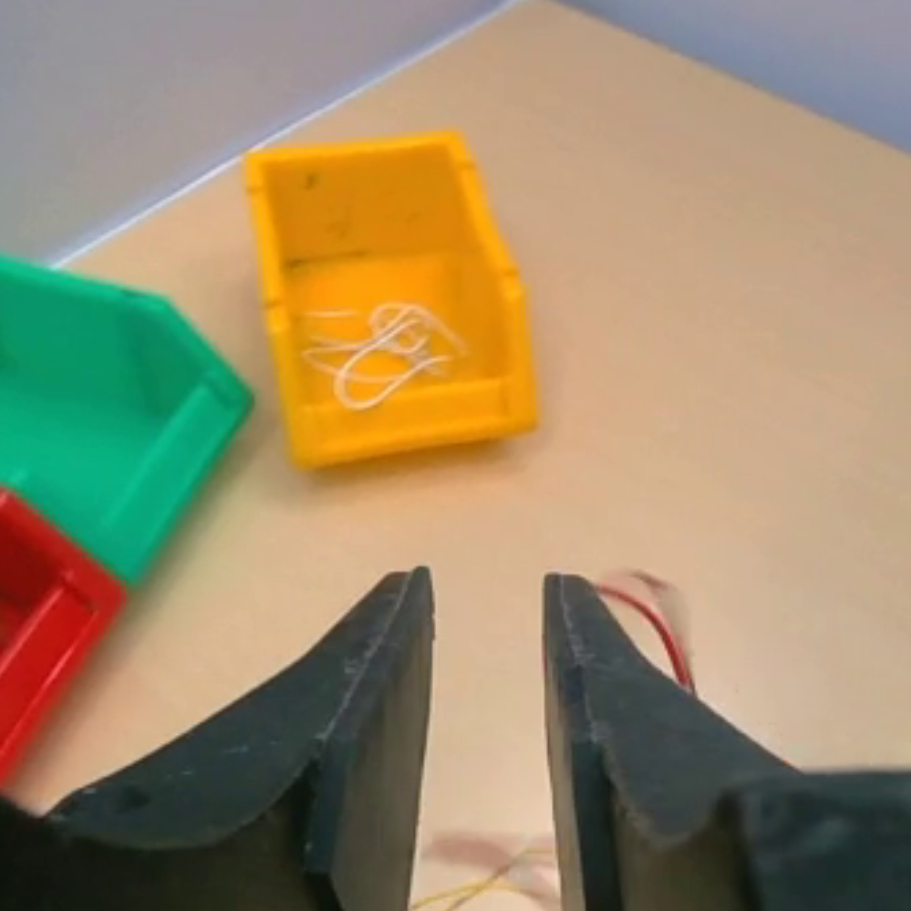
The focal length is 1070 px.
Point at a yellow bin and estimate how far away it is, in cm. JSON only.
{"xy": [395, 296], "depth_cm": 61.0}
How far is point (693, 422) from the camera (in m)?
0.569
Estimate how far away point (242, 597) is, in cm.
48.5
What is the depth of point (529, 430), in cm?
52.4
